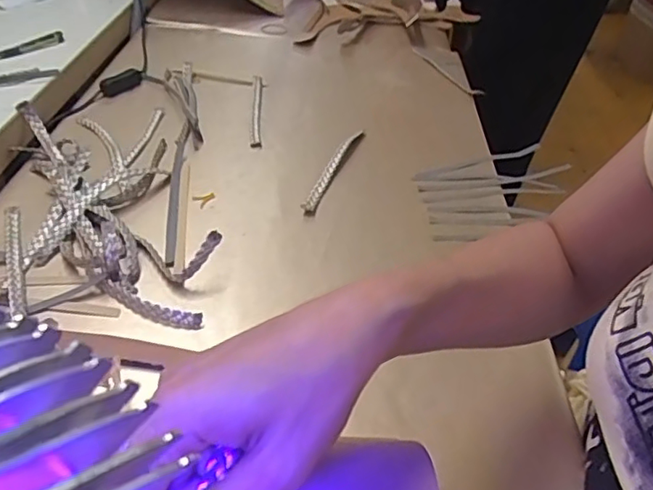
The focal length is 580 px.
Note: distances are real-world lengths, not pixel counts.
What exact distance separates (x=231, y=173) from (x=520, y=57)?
729mm

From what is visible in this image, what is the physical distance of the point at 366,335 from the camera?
0.231 metres

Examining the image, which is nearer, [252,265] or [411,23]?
[252,265]

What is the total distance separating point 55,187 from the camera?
55.8 centimetres

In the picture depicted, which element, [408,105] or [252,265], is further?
[408,105]

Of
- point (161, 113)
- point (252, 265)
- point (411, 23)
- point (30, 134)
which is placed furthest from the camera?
point (411, 23)

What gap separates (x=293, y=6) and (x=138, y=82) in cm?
43.5

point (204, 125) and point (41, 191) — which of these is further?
point (204, 125)

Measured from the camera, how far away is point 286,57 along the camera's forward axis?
889 millimetres

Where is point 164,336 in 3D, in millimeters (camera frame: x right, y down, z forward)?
(-132, 75, 470)

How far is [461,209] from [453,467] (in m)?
0.308

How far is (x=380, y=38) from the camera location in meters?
1.012

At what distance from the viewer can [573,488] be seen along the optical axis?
15.41 inches

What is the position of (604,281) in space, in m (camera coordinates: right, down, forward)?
(0.171, 0.023, 0.356)

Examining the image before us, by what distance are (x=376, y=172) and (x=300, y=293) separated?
0.768 feet

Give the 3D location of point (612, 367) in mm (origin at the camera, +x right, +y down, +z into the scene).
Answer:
(134, 58, 272)

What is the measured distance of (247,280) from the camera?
20.41 inches

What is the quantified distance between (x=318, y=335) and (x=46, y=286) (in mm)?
353

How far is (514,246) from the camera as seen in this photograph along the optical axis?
344 millimetres

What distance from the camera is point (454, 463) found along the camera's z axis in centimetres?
39.3

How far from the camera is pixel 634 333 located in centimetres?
26.4

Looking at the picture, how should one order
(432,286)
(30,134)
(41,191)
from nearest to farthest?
(432,286) < (41,191) < (30,134)

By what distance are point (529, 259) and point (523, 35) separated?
0.899 metres
